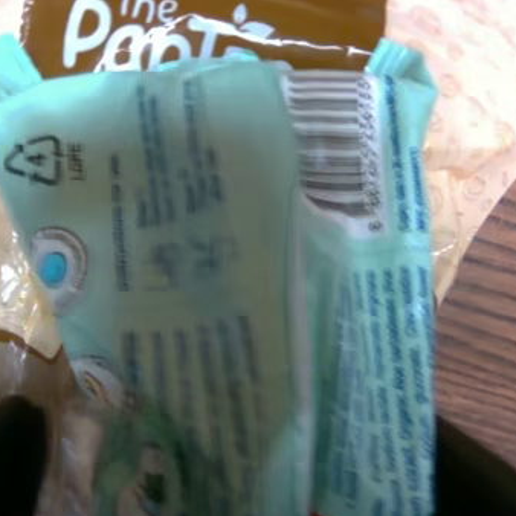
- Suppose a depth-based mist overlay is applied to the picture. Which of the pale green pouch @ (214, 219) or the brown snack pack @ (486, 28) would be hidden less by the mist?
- The pale green pouch.
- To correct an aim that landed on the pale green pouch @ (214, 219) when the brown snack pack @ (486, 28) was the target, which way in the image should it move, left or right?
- Right.
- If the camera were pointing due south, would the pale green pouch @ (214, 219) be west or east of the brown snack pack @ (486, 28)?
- East.
